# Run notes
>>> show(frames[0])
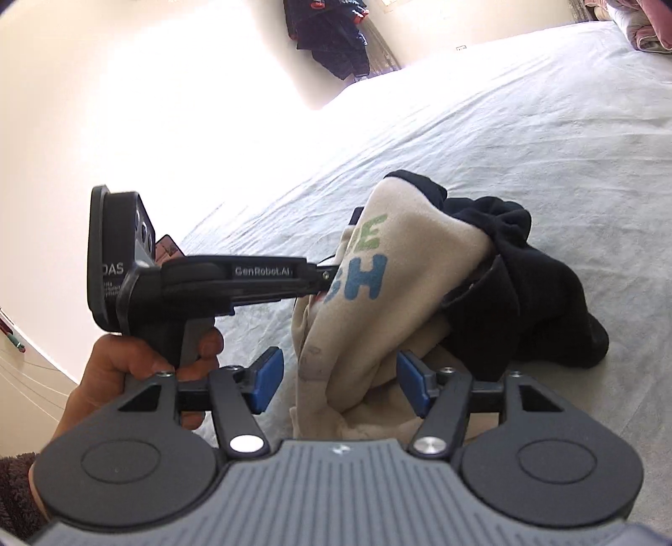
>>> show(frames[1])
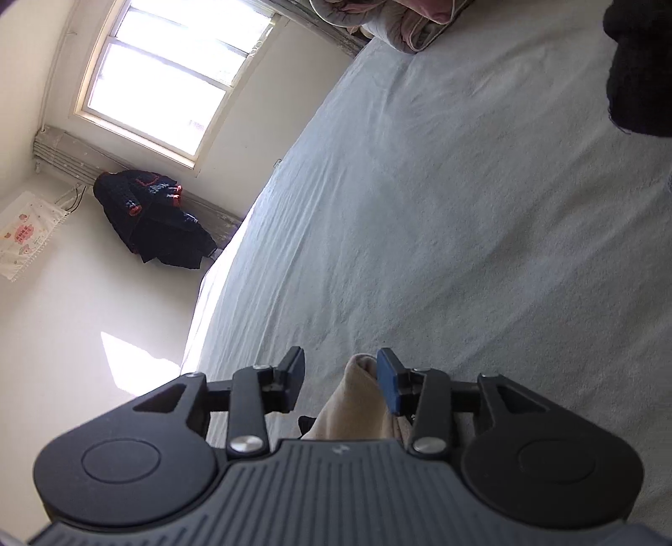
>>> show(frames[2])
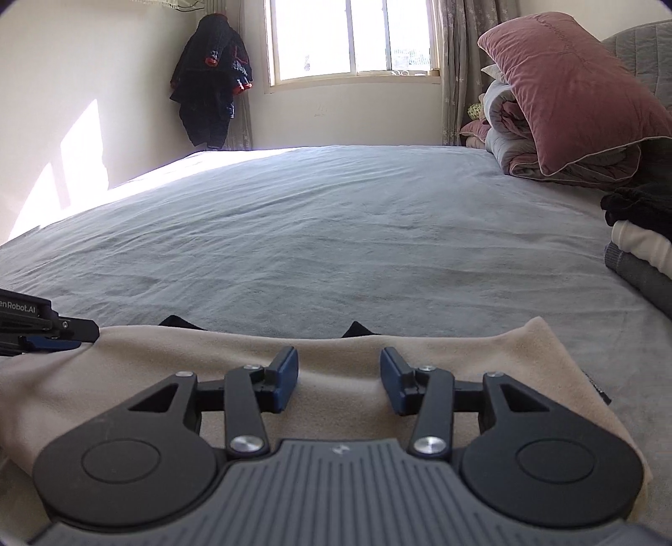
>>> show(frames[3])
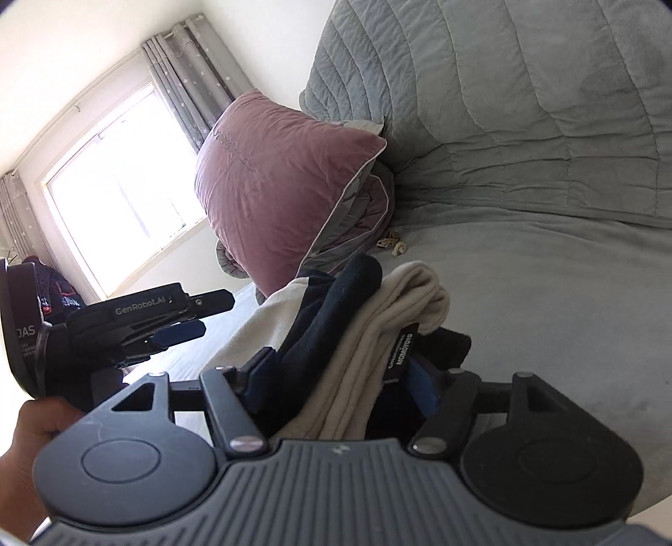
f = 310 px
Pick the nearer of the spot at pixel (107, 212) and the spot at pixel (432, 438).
The spot at pixel (432, 438)
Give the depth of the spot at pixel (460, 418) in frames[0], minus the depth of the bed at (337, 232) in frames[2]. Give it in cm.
-34.2 cm
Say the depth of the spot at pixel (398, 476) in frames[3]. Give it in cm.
5.0 cm
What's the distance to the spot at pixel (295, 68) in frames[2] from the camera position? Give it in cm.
223.3 cm
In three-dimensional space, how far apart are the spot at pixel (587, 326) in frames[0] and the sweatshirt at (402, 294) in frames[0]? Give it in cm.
11.8 cm
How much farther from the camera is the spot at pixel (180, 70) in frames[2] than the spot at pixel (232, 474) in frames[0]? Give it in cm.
178.9 cm
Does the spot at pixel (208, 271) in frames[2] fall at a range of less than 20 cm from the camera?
No
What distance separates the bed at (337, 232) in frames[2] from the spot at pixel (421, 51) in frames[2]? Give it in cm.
249.9 cm
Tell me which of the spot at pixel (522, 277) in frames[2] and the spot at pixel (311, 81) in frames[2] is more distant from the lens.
The spot at pixel (311, 81) in frames[2]
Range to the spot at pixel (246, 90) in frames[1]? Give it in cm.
189.3 cm
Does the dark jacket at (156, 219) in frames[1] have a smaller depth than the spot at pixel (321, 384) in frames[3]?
No
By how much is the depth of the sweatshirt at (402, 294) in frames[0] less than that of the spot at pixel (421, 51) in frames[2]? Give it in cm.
186.5 cm
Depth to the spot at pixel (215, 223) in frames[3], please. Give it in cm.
71.1 cm
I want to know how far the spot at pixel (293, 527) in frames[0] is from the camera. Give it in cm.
3.6 cm
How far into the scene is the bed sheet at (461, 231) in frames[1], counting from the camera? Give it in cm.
23.4 cm
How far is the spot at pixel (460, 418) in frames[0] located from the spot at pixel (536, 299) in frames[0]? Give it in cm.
9.7 cm
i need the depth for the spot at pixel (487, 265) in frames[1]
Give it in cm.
20.0 cm
